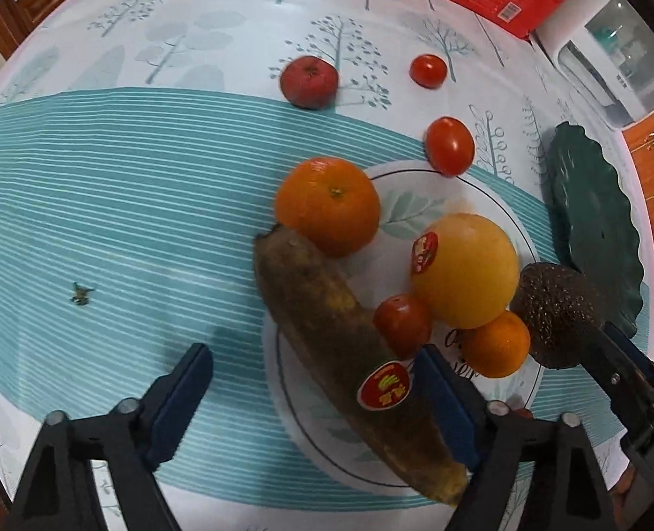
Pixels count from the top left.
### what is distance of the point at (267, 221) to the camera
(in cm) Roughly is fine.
14 centimetres

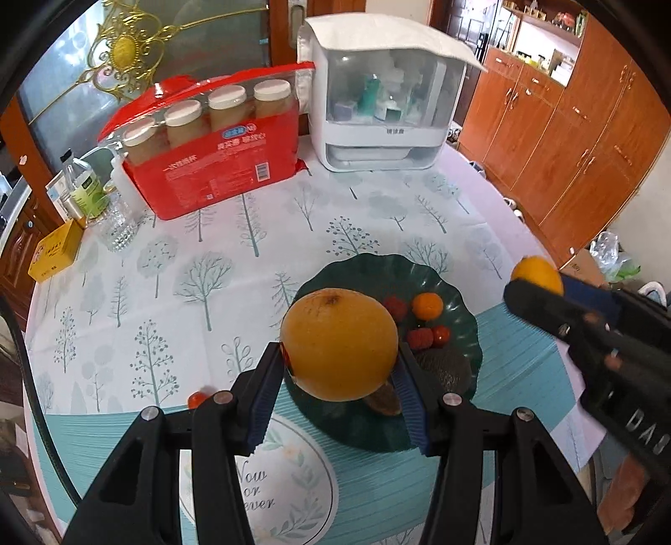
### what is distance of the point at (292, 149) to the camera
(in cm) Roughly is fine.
39 centimetres

